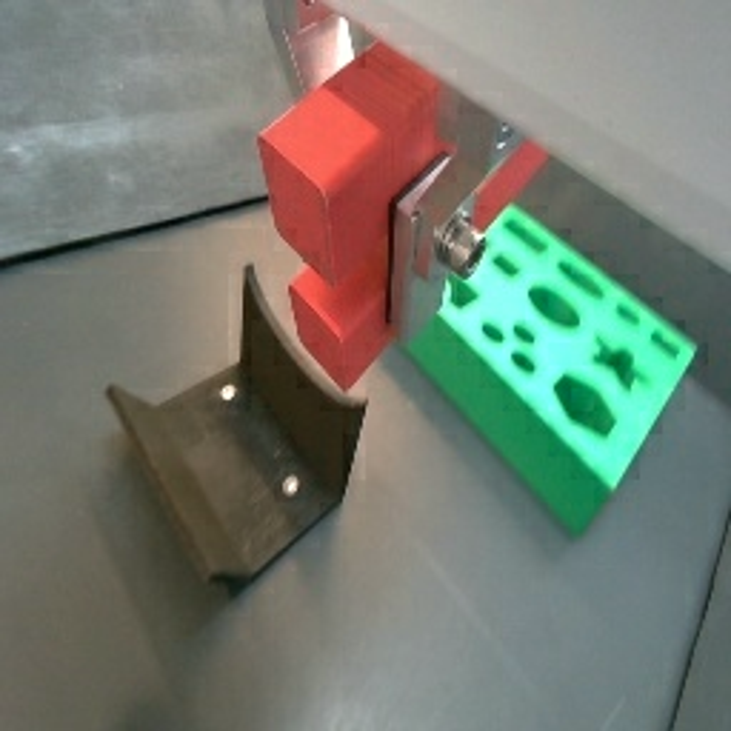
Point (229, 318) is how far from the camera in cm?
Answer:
39.2 centimeters
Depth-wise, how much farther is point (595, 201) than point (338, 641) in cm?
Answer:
28.5 centimeters
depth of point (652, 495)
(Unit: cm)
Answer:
38.4 centimeters
